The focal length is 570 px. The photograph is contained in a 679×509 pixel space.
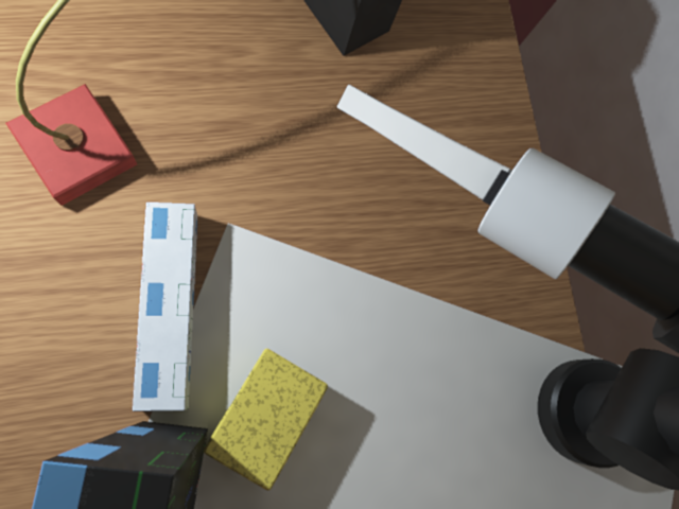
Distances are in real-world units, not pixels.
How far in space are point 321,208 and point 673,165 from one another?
1.809 feet

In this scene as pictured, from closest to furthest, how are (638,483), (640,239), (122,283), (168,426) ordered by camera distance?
1. (640,239)
2. (168,426)
3. (122,283)
4. (638,483)

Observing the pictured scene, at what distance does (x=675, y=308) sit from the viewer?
0.990ft

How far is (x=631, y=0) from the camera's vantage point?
34.28 inches

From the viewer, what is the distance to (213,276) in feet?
1.87

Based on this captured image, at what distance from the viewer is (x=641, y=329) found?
922 mm

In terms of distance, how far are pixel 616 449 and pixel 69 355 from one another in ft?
1.63

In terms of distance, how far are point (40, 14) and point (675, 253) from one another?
62.9 cm

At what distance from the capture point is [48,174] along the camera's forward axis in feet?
1.77

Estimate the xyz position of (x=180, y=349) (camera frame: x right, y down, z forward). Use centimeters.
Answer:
(-14.3, 8.6, 51.5)

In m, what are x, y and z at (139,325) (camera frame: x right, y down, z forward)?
(-0.180, 0.063, 0.513)

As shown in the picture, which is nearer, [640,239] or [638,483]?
[640,239]

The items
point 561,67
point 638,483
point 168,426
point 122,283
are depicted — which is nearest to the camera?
point 168,426

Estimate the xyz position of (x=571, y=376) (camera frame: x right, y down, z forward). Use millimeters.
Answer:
(233, 123, 573)

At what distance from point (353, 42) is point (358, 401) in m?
0.39

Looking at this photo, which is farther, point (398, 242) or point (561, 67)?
point (561, 67)

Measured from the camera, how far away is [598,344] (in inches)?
40.75

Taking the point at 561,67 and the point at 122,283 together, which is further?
the point at 561,67

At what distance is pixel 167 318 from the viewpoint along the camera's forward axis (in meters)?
0.52

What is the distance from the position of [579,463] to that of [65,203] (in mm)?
584

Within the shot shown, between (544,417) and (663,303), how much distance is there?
30.8 centimetres

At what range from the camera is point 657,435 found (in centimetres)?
45.6

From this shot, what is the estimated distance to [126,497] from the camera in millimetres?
266
